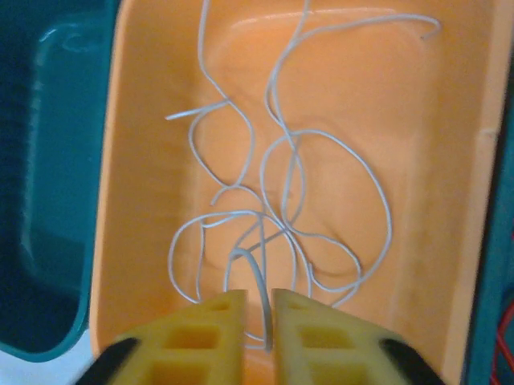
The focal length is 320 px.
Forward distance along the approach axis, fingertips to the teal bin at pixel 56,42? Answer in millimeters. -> Roughly 217 millimeters.
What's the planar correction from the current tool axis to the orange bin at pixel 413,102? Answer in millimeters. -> Go 79 millimeters right and 41 millimeters up.
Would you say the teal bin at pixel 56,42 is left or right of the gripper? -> Pretty sure it's left.
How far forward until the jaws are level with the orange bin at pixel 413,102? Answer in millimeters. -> It's 97 millimeters.
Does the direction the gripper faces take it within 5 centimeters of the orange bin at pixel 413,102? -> Nope.
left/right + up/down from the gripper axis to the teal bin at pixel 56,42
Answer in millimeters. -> Move 168 millimeters left and 67 millimeters up.
